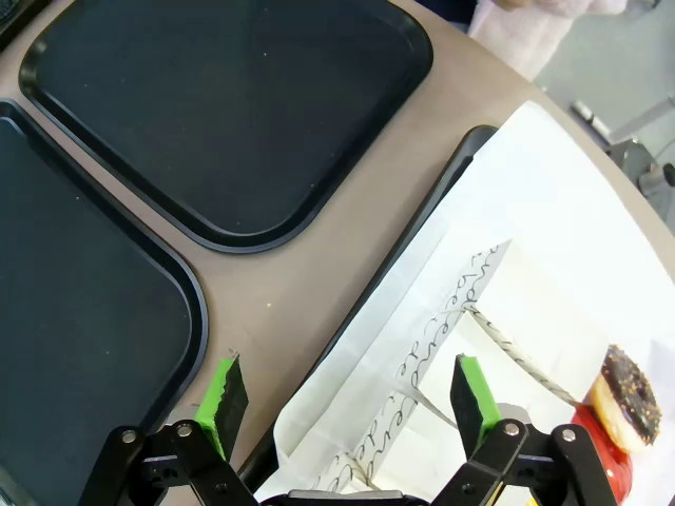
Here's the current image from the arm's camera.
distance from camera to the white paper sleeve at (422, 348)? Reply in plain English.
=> Close to 0.231 m.
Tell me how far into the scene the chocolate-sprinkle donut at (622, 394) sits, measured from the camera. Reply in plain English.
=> Looks like 0.198 m.
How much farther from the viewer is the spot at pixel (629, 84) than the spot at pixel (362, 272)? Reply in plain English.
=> 0.846 m farther.
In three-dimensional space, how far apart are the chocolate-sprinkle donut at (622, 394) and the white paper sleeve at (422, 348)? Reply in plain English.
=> Straight line: 0.151 m.
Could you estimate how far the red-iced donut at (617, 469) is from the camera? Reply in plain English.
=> Roughly 0.191 m from the viewpoint.
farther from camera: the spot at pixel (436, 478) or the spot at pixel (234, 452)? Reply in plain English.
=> The spot at pixel (234, 452) is the more distant one.
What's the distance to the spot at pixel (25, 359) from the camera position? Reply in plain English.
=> 0.216 m, roughly.
